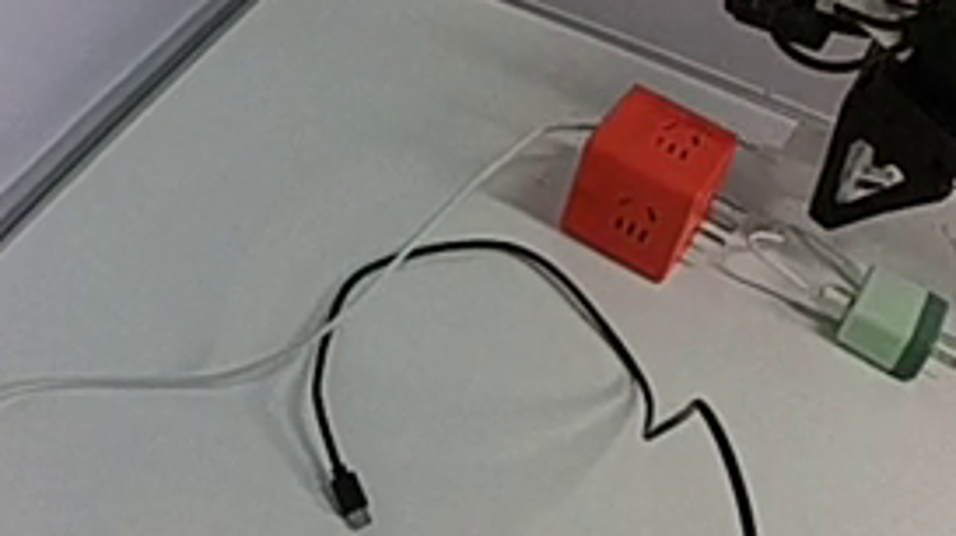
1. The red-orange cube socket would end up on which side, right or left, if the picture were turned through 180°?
left
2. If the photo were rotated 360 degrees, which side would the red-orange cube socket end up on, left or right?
right
